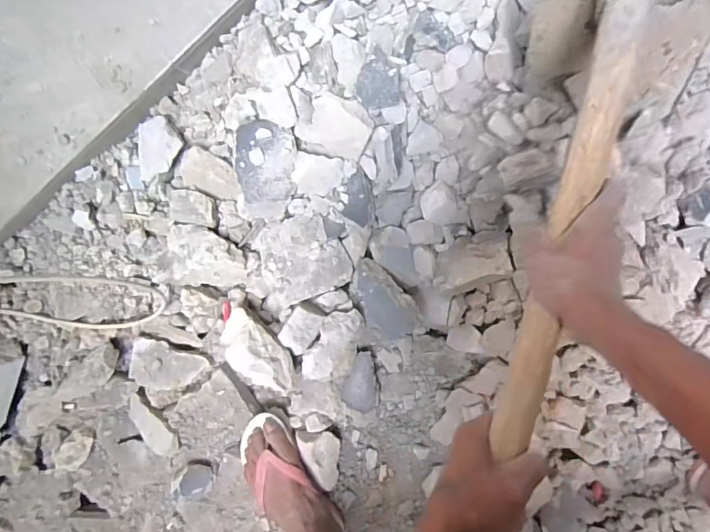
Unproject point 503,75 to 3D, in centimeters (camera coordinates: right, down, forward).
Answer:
(20.4, -26.2, 65.0)

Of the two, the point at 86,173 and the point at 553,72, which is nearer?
the point at 553,72

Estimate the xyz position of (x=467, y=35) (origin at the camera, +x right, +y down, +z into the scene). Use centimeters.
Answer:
(15.9, -32.8, 67.2)

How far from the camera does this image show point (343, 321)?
2.492 feet

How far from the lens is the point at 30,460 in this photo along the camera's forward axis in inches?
34.35

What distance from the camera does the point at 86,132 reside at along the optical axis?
2.303 feet

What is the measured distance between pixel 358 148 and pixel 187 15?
0.308 meters

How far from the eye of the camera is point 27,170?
70.0 centimetres

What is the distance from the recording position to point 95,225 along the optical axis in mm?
762

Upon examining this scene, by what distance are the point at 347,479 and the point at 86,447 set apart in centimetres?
46.5

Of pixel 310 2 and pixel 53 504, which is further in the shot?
pixel 53 504

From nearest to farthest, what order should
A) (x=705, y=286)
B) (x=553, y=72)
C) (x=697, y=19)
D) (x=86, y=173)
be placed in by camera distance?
1. (x=697, y=19)
2. (x=553, y=72)
3. (x=705, y=286)
4. (x=86, y=173)

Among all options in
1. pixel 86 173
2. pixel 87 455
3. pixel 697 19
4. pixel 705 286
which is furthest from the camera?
pixel 87 455

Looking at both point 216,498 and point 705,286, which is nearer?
point 705,286

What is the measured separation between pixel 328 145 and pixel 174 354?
0.438 meters

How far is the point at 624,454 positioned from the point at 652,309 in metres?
0.255

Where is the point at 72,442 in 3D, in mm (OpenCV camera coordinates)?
(-497, 311, 831)

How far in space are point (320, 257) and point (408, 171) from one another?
0.631ft

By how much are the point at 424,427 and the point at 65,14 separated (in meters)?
0.836

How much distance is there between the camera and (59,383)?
837 millimetres

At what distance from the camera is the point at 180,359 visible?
2.642ft

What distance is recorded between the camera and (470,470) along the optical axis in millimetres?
376

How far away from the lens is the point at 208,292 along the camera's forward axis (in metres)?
0.828
